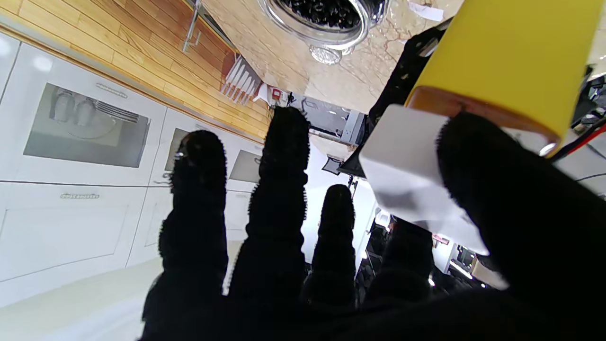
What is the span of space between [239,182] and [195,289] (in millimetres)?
996

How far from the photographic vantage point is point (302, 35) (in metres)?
0.252

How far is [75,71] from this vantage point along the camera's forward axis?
1.470ft

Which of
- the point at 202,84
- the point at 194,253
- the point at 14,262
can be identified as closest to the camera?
the point at 194,253

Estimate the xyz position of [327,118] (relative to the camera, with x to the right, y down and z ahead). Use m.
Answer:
(0.329, -0.667, 3.372)

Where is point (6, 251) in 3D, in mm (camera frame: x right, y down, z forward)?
(-488, 135, 415)

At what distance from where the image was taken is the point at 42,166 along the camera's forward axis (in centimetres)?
43.7

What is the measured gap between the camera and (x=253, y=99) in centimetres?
102.2

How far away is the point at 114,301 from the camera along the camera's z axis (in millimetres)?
643

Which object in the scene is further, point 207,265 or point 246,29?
point 246,29

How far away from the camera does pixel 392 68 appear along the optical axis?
0.540 metres

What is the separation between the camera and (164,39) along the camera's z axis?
1.983 feet

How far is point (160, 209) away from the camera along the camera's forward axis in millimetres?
716

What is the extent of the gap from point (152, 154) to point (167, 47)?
0.264 meters

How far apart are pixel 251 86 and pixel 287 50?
0.401 meters

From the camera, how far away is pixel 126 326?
0.698 m

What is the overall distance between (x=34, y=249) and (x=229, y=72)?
2.166 ft

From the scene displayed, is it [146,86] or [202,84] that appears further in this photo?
[202,84]

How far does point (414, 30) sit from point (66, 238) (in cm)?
73.5

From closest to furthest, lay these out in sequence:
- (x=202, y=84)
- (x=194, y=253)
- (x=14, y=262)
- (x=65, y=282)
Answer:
(x=194, y=253) < (x=14, y=262) < (x=65, y=282) < (x=202, y=84)

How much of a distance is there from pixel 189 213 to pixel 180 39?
0.714m

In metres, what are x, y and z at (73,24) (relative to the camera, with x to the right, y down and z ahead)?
(-0.386, -0.243, 0.427)

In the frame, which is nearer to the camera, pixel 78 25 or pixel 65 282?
pixel 78 25
